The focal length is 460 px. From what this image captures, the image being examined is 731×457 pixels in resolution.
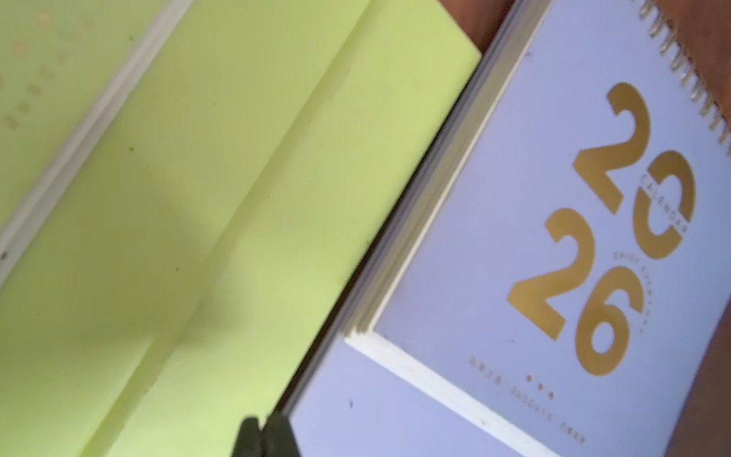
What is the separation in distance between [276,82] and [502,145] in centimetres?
7.0

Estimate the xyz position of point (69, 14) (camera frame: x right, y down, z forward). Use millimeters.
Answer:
(-61, -41, 81)

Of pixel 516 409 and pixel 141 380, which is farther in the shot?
pixel 516 409

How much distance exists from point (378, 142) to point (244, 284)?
0.176ft

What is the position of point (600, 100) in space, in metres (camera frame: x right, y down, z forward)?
(0.073, -0.040, 0.162)

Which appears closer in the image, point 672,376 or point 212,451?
point 212,451

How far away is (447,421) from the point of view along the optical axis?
6.80 inches

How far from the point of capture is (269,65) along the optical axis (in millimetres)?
112

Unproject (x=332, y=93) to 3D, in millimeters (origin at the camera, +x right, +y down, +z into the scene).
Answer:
(-9, -35, 124)

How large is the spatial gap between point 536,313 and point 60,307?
0.140 metres

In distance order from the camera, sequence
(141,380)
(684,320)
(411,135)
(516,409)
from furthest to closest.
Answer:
(684,320)
(516,409)
(411,135)
(141,380)

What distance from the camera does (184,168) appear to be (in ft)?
0.347

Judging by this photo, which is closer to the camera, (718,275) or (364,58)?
(364,58)

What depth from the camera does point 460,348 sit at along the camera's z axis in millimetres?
153

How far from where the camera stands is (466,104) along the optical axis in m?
0.147

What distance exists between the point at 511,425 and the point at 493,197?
0.243 ft

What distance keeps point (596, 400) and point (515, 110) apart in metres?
0.107

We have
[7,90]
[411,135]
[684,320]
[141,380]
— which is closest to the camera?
[7,90]

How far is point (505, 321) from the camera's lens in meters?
0.161

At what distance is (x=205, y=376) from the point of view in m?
0.121

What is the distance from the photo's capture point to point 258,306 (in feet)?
0.412

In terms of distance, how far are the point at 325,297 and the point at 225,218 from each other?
3.9 centimetres

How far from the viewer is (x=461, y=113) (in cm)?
14.6
